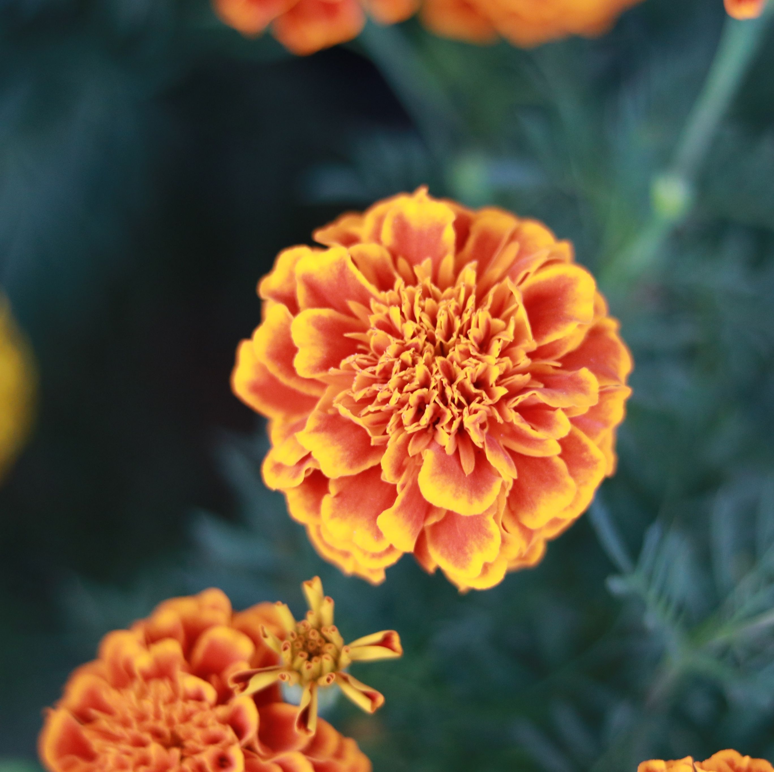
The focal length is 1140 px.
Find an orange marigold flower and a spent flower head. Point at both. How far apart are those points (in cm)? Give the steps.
Orange marigold flower: at (433, 387), depth ≈ 14.1 cm
Spent flower head: at (318, 657), depth ≈ 13.5 cm
Difference in the image plane ≈ 3.5 cm
Depth difference = 14.1 − 13.5 = 0.6 cm
Straight-line distance = √(difference in the image plane² + depth difference²) = √(3.5² + 0.6²) = 3.6 cm
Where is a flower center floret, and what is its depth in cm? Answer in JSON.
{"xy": [440, 360], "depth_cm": 14.1}
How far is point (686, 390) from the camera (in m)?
0.203
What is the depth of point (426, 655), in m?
0.192
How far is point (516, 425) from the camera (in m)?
0.140
